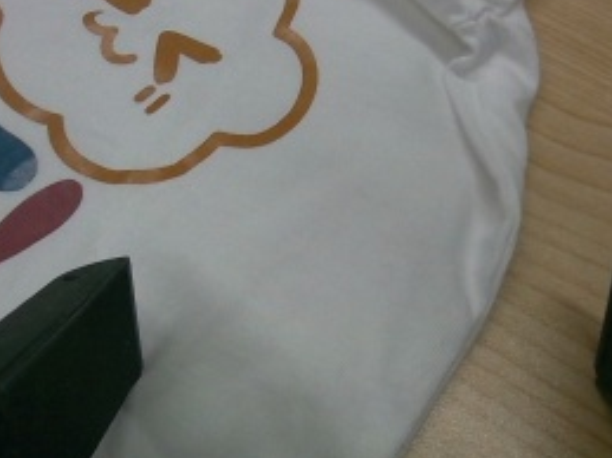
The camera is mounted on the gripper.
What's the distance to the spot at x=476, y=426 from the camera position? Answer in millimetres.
About 92 mm.
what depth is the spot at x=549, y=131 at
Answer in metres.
About 0.123 m.
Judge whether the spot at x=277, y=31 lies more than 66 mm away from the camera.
Yes.
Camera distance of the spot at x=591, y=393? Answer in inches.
About 3.7 in.
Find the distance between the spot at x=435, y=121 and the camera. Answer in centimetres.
About 12.5 cm.
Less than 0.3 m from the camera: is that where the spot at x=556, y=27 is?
Yes.
